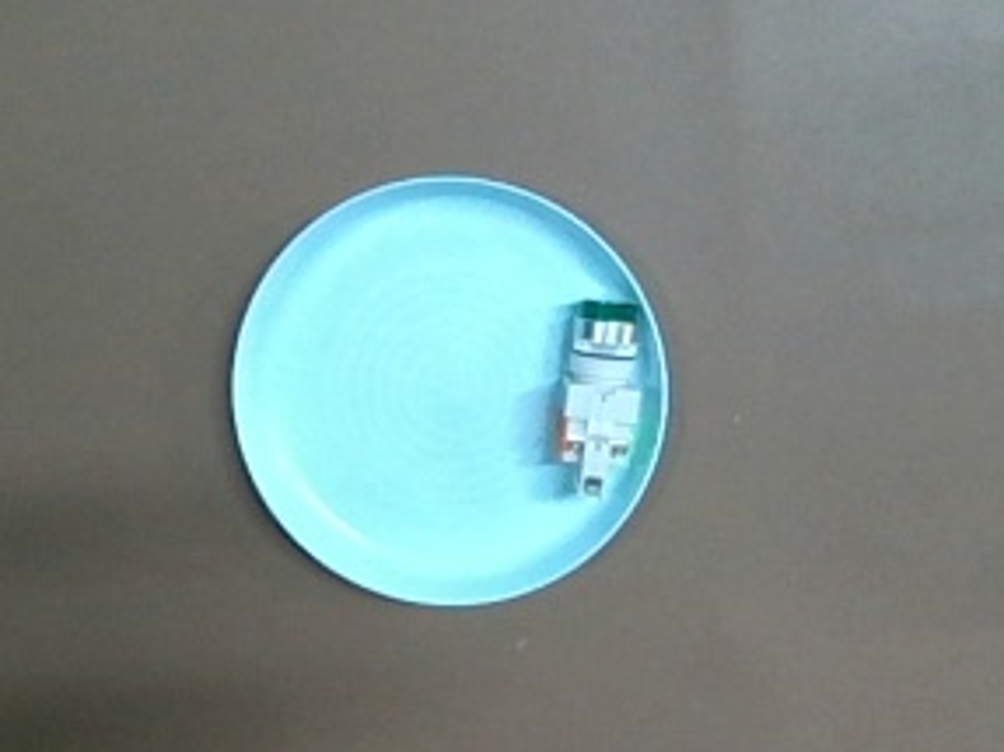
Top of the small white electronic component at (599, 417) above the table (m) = 0.034
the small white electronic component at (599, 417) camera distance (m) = 0.560
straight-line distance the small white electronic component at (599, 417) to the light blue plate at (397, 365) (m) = 0.093
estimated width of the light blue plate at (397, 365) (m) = 0.185
